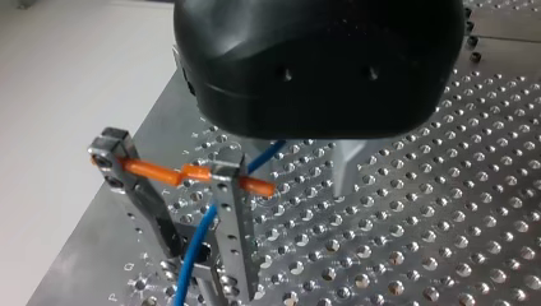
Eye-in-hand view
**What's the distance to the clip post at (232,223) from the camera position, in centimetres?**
Around 9.0 cm.

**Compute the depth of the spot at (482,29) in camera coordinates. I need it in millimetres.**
Depth: 417 mm.

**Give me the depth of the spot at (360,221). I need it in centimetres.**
26.2 cm or so.

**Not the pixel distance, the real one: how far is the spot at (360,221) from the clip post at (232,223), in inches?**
Around 7.4 in.

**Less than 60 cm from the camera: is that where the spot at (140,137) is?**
Yes.

